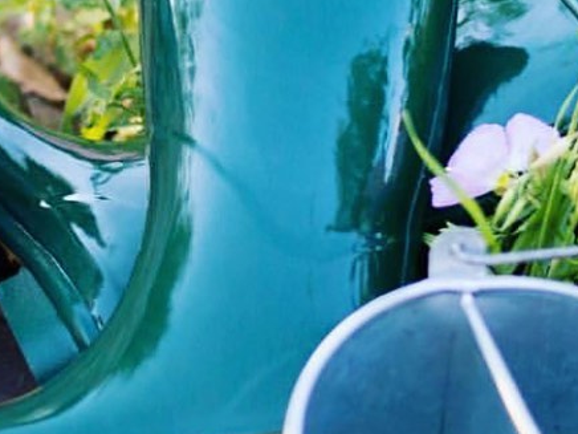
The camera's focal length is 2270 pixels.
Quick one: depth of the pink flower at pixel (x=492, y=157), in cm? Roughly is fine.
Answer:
It's about 85 centimetres away.
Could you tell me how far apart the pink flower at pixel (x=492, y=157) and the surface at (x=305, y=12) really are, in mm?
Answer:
Somewhere around 99 millimetres.
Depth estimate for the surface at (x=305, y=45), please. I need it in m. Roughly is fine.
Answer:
Estimated at 0.90 metres.
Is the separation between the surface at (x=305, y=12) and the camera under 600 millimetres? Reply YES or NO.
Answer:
NO.
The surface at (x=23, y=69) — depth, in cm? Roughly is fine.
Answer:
Roughly 125 centimetres.
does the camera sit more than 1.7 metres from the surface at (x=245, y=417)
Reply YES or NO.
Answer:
NO.
